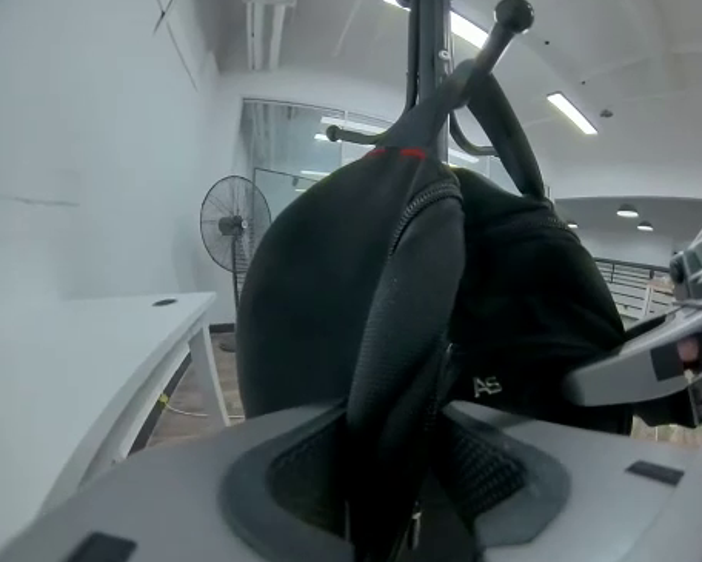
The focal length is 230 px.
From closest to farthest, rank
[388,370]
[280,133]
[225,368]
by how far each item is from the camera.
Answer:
[388,370] → [225,368] → [280,133]

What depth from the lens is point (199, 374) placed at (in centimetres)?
59.5

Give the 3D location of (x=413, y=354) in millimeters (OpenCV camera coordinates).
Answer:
(23, 28, 84)

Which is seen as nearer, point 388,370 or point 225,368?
point 388,370

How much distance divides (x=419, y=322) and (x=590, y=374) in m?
0.121

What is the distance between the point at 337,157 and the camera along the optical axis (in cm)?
250.2

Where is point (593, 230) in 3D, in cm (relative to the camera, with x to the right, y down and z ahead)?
(533.8, -122.6, 343.6)

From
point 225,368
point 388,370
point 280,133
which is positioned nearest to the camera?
point 388,370

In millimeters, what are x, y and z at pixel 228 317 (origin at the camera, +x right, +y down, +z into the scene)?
(-1214, 354, 2204)

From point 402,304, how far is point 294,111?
297.7 cm

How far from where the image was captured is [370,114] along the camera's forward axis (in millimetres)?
2356

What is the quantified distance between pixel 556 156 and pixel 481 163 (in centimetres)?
225.1

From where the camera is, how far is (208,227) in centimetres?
183.7

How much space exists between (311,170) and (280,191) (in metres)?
0.431

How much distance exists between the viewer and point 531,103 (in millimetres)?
2424

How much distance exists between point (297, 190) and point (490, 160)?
9.448 ft

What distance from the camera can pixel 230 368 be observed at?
1.582 meters

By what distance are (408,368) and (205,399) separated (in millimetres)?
768

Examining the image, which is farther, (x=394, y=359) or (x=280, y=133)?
(x=280, y=133)

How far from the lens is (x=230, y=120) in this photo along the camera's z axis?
199.4 cm

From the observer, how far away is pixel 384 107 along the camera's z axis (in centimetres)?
237.1

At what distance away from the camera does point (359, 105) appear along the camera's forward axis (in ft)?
7.563
